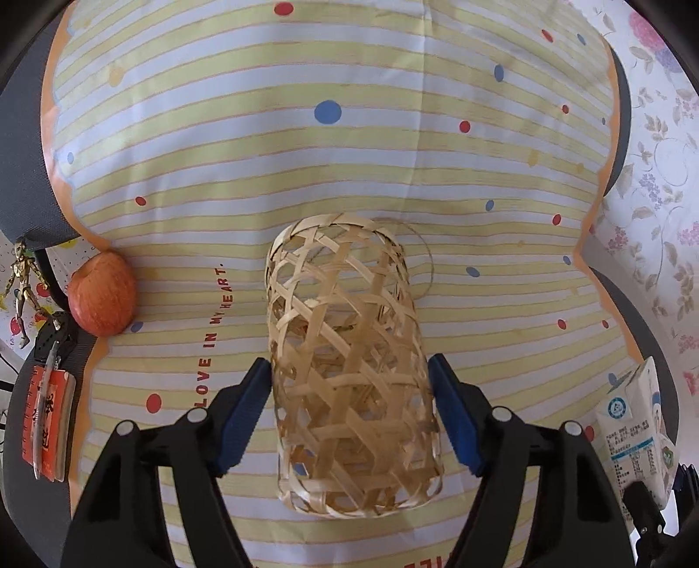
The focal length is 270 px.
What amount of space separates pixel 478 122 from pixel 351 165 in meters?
0.10

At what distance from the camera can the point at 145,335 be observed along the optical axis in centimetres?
17.9

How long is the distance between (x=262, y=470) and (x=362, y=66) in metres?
0.23

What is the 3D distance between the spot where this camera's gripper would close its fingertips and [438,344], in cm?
8.2

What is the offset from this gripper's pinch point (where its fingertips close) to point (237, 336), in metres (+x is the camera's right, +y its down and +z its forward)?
(-0.081, -0.005, 0.052)

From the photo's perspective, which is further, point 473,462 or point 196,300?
point 196,300

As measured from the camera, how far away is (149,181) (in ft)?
0.43

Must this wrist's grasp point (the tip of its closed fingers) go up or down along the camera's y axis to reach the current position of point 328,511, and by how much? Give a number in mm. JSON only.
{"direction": "down", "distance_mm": 37}

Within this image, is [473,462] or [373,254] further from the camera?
[373,254]

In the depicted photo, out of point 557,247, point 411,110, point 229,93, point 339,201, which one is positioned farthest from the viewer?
point 557,247

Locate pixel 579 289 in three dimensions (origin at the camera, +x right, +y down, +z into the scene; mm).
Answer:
(279, -6, 237)

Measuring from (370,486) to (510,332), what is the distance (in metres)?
0.18

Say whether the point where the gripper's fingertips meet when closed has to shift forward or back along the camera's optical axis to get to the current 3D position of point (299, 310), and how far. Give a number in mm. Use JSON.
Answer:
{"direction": "back", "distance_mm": 19}

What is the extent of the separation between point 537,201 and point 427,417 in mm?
254

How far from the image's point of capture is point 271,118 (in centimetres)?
12.0

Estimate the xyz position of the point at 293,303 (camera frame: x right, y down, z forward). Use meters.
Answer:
(-0.024, 0.004, 0.115)

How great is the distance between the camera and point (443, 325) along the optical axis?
19.4 centimetres

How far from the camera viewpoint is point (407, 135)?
0.479ft

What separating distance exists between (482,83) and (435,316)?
183mm

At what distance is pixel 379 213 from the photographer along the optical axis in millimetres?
192

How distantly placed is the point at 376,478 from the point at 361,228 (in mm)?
115

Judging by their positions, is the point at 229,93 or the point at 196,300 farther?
the point at 196,300

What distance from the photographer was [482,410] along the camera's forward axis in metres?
0.08

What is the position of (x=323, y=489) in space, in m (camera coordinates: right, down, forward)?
(-0.008, 0.062, 0.069)

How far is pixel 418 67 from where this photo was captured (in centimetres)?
11.4

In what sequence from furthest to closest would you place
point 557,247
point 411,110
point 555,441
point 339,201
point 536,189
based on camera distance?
1. point 557,247
2. point 536,189
3. point 339,201
4. point 411,110
5. point 555,441

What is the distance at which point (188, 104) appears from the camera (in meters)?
0.10
